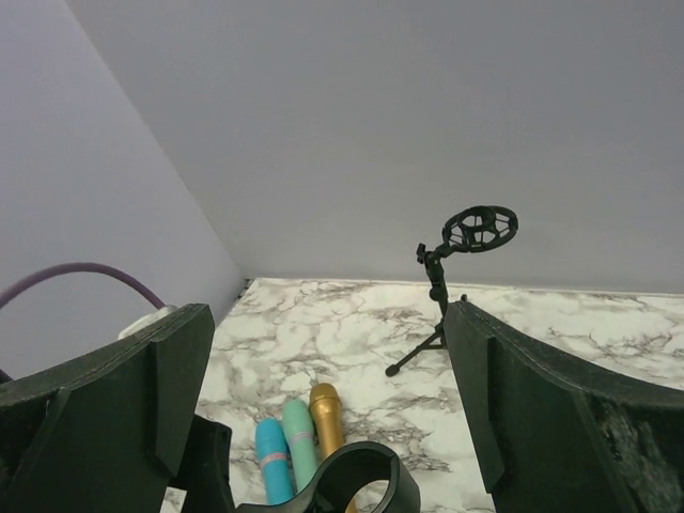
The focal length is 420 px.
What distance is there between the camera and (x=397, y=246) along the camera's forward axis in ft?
2.557

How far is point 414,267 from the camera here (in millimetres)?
797

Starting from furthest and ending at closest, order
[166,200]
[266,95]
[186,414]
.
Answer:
[166,200] > [266,95] > [186,414]

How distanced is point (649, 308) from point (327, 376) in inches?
19.48

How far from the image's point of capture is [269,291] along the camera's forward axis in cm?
94.6

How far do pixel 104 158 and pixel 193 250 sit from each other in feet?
0.833

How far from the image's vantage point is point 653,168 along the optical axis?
0.521 m

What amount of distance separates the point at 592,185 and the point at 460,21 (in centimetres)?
27.9

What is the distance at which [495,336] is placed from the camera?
106 millimetres

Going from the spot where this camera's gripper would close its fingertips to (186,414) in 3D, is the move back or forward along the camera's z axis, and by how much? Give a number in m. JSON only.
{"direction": "back", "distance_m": 0.024}

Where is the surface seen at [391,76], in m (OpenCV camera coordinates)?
(0.065, -0.251, 0.576)

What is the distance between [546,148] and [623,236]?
178 millimetres

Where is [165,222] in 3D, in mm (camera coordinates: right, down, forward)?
(-365, -73, 851)

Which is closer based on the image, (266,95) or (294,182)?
(266,95)

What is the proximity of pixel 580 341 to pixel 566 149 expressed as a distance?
0.271 meters

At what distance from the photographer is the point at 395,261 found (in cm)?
80.5

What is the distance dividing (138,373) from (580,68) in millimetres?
560

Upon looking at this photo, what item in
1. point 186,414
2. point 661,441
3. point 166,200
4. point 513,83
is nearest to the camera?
point 661,441

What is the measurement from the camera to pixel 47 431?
6.8 cm

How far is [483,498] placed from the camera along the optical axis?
48.0 cm

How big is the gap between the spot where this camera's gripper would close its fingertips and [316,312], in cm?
69.3

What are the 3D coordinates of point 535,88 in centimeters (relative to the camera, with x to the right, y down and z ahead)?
(23.6, -21.1, 51.4)

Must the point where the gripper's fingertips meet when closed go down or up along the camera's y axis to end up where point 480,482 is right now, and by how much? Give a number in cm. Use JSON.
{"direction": "down", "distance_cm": 24.6}

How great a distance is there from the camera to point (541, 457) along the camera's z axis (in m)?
0.079

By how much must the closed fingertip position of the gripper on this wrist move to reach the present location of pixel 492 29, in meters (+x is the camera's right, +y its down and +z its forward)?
(0.181, -0.291, 0.343)

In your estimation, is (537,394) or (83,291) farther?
(83,291)
